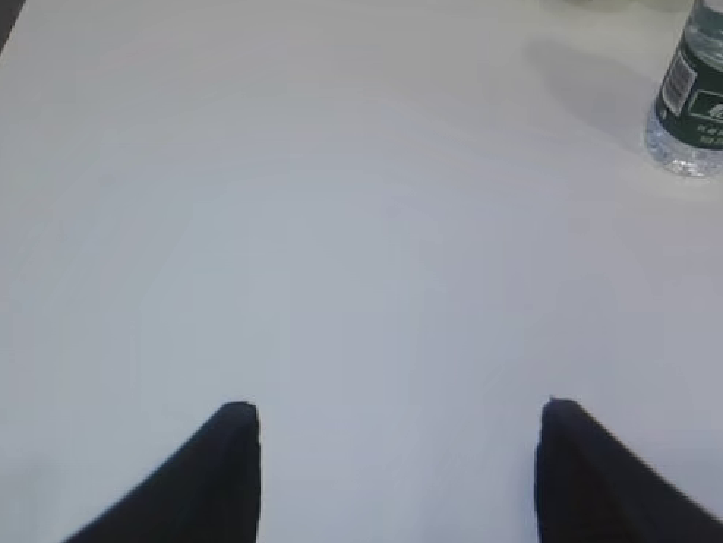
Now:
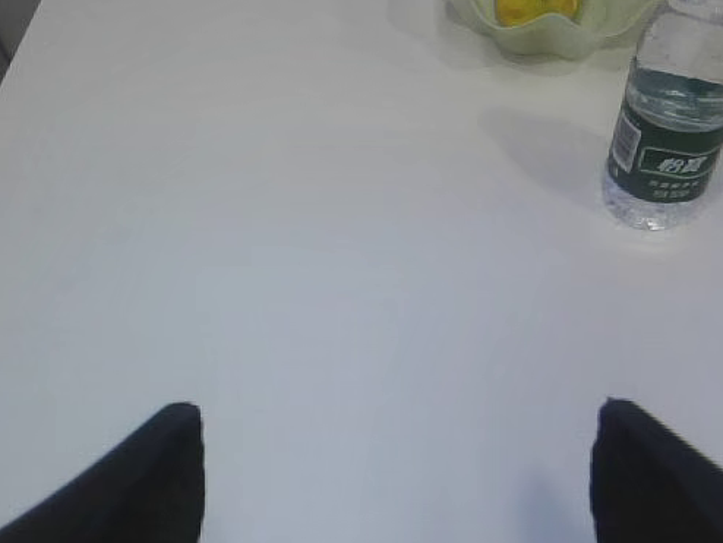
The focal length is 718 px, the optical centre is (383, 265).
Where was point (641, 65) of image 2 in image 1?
[707, 4]
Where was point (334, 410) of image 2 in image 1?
[368, 328]
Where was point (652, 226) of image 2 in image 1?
[691, 172]
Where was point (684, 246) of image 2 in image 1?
[722, 194]
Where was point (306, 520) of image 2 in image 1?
[337, 427]
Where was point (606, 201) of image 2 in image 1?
[648, 143]
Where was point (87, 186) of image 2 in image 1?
[128, 90]
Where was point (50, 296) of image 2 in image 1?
[92, 197]
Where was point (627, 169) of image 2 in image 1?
[676, 111]
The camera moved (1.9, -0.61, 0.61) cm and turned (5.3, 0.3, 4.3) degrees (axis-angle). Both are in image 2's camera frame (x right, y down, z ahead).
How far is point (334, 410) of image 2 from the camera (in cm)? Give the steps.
In image 1: (368, 328)
Lens distortion: small
With the camera's turn undone = (368, 328) rotated by (-5.3, -0.3, -4.3) degrees = (371, 397)
Shift in x = 371 - 334 = 37 px
Pixels from centre = 371 - 383 = -12 px
Depth = (focal length * move right - pixels from centre * move ahead) / shift = (718 * 1.9 - (-12) * 0.61) / 37 = (1364.2 - (-7.32)) / 37 = 1371.52 / 37 = 37.1 cm
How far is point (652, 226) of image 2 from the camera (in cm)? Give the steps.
In image 1: (691, 172)
Lens distortion: small
With the camera's turn undone = (691, 172) rotated by (-5.3, -0.3, -4.3) degrees = (679, 217)
Shift in x = 679 - 652 = 27 px
Pixels from centre = 679 - 383 = 296 px
Depth = (focal length * move right - pixels from centre * move ahead) / shift = (718 * 1.9 - 296 * 0.61) / 27 = (1364.2 - 180.56) / 27 = 1183.64 / 27 = 43.8 cm
